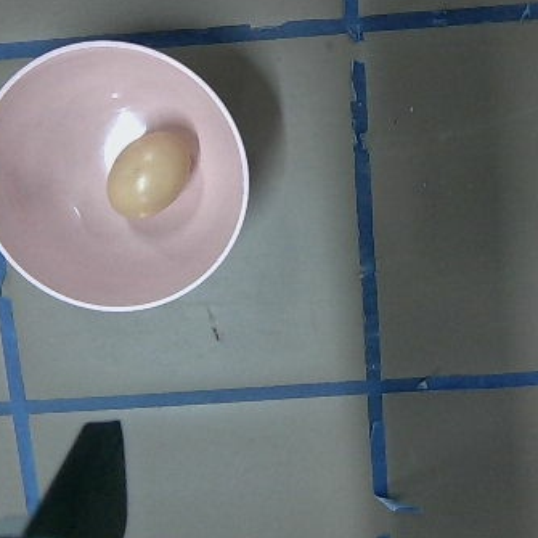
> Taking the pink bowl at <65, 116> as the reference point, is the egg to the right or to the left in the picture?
right
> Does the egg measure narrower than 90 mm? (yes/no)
Yes
